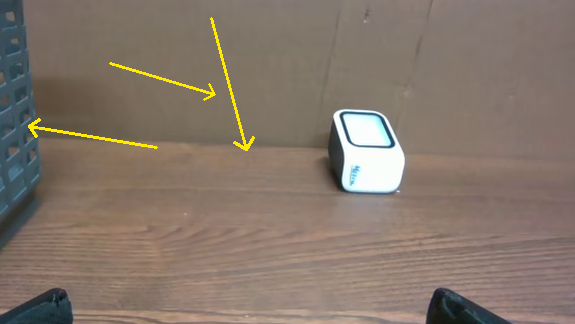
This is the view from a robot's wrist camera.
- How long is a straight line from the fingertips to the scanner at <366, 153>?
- Around 42.6 centimetres
